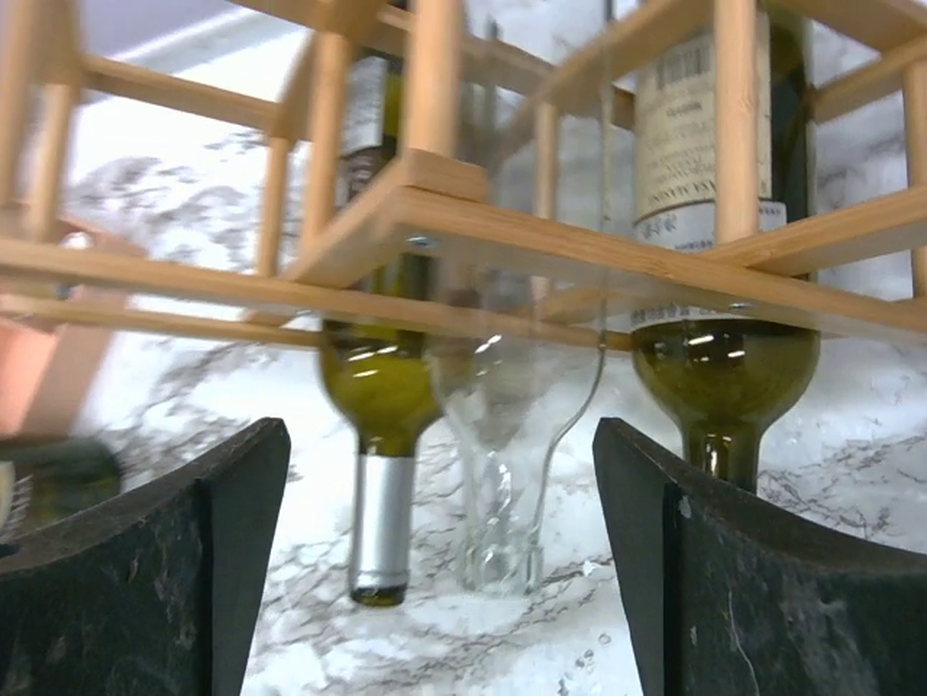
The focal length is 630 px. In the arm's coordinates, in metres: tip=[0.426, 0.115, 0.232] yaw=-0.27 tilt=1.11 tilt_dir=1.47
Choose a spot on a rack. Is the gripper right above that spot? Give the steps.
Rack: at (422, 213)
Spot straight below the gripper: (521, 449)
Error right in the image ≈ 0.003 m
Error up in the image ≈ 0.046 m
Image right, in the arm's axes = (cos(yaw), sin(yaw)) = (cos(-0.27), sin(-0.27)) = (0.964, -0.267)
Image up, in the arm's axes = (-sin(yaw), cos(yaw)) = (0.267, 0.964)
Move = error right × image right + error up × image up = 0.003 × (0.964, -0.267) + 0.046 × (0.267, 0.964) = (0.015, 0.044) m
Target = tip + move = (0.426, 0.115) + (0.015, 0.044) = (0.441, 0.159) m
Length of the move = √(0.015² + 0.044²) = 0.046 m
Lined up (within 0.02 m)? 0.046 ≥ 0.02, so no
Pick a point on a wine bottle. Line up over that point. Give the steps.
Wine bottle: at (370, 355)
Spot straight below the gripper: (521, 449)
Error right in the image ≈ -0.079 m
Error up in the image ≈ 0.046 m
Image right, in the arm's axes = (cos(yaw), sin(yaw)) = (cos(-0.27), sin(-0.27)) = (0.964, -0.267)
Image up, in the arm's axes = (-sin(yaw), cos(yaw)) = (0.267, 0.964)
Move = error right × image right + error up × image up = -0.079 × (0.964, -0.267) + 0.046 × (0.267, 0.964) = (-0.064, 0.065) m
Target = tip + move = (0.426, 0.115) + (-0.064, 0.065) = (0.362, 0.180) m
Length of the move = √((-0.064)² + 0.065²) = 0.091 m
Lined up already (within 0.02 m)? 0.091 ≥ 0.02, so no
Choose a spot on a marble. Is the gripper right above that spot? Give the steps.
Marble: at (920, 450)
Spot straight below the gripper: (521, 449)
Error right in the image ≈ 0.164 m
Error up in the image ≈ 0.002 m
Image right, in the arm's axes = (cos(yaw), sin(yaw)) = (cos(-0.27), sin(-0.27)) = (0.964, -0.267)
Image up, in the arm's axes = (-sin(yaw), cos(yaw)) = (0.267, 0.964)
Move = error right × image right + error up × image up = 0.164 × (0.964, -0.267) + 0.002 × (0.267, 0.964) = (0.159, -0.042) m
Target = tip + move = (0.426, 0.115) + (0.159, -0.042) = (0.585, 0.073) m
Length of the move = √(0.159² + (-0.042)²) = 0.164 m
Lined up (within 0.02 m)? 0.164 ≥ 0.02, so no
